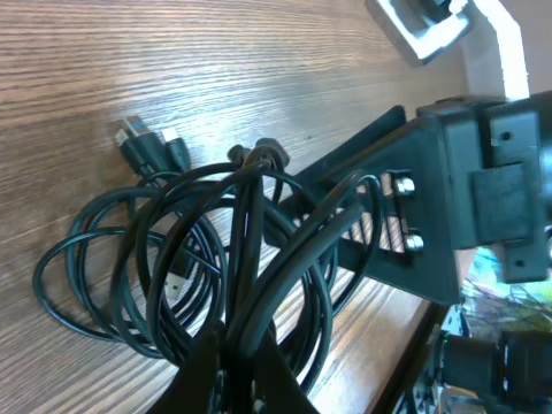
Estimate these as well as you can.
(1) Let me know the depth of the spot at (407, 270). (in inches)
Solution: 5.6 inches.
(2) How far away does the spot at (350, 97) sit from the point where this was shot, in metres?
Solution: 0.396 metres.
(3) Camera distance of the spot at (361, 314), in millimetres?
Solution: 391 millimetres.
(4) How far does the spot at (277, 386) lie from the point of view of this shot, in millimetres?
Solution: 62 millimetres.
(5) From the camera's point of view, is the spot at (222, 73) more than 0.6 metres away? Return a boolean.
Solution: False
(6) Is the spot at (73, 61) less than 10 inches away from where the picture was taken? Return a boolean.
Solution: True
